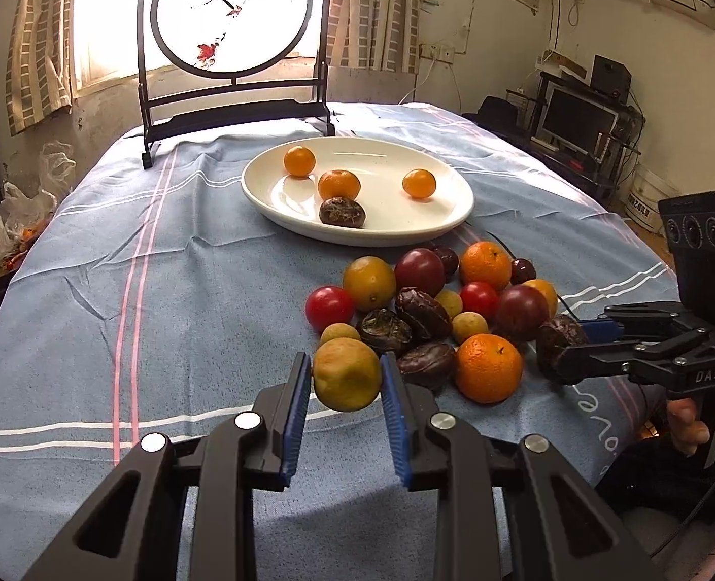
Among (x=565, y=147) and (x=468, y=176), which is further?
(x=565, y=147)

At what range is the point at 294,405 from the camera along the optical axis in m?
0.090

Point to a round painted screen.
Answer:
(231, 18)

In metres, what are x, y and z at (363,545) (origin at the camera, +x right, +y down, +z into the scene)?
(0.004, 0.110, 0.101)

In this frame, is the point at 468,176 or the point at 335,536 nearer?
the point at 335,536

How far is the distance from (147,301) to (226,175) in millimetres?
240

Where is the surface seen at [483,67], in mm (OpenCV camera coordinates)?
(677, -1160, 1232)

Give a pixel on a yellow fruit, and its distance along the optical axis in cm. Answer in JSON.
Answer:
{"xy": [346, 374], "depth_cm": 10.8}

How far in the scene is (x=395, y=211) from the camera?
0.325 m

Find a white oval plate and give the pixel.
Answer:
(454,216)

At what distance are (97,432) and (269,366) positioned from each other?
0.406 ft

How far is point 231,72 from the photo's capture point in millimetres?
430

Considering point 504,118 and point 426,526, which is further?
point 504,118

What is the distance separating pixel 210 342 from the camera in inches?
7.42

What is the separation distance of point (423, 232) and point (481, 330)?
9.6 cm

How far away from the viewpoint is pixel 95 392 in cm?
14.2

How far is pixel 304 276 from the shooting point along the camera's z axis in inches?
9.61

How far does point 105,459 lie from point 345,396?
15.1 cm

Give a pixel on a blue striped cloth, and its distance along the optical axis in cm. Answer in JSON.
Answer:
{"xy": [144, 297], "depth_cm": 20.8}

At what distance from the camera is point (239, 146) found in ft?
1.536

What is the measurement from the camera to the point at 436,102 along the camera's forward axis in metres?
1.290
